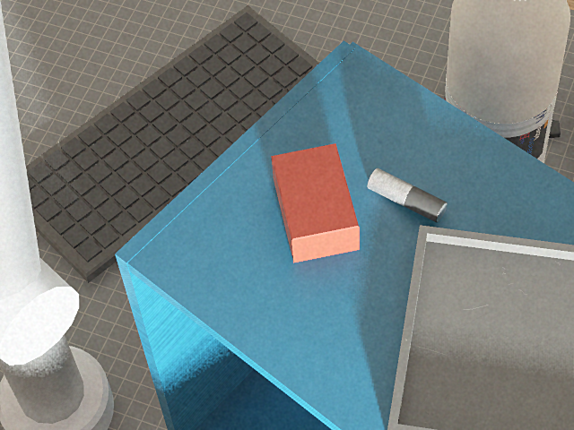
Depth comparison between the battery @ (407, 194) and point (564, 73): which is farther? Checking the battery @ (407, 194) against point (564, 73), the farther from the camera turns out to be point (564, 73).
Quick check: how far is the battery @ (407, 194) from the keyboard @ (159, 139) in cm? In the real scene, the battery @ (407, 194) and the keyboard @ (159, 139) are separated by 44.3 cm, point to point.
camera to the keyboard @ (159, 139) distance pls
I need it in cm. From the lens, the keyboard @ (159, 139) is about 125.7 cm away.
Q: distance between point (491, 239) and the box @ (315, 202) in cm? A string stretched from point (491, 239) to the box @ (315, 202) would measure 10.9 cm.
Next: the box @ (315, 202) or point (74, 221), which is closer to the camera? Weighing the box @ (315, 202) against point (74, 221) for camera distance, the nearer is the box @ (315, 202).
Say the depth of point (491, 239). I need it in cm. The estimated depth of point (491, 239) from the camera is 84.2 cm.
